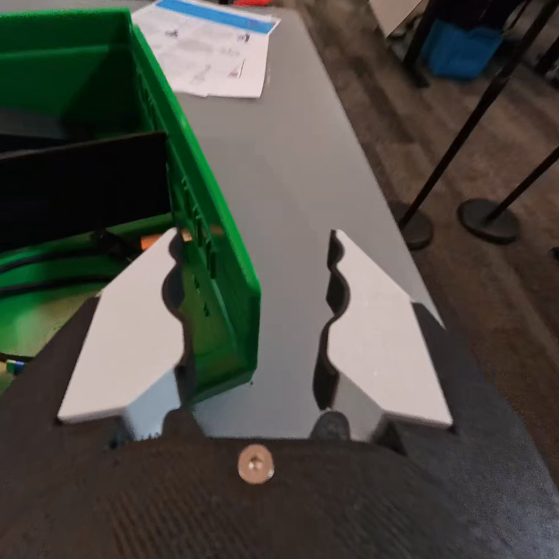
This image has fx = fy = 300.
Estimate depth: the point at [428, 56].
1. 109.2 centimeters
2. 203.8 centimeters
2.

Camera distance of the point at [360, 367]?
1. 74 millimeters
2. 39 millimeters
1.

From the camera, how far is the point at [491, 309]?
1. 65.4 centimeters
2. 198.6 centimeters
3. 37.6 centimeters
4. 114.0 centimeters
4.

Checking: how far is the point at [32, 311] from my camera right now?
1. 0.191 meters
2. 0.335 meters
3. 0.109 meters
1.

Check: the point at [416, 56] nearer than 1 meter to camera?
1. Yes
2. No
2.

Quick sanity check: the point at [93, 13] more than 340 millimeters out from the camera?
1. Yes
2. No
2.

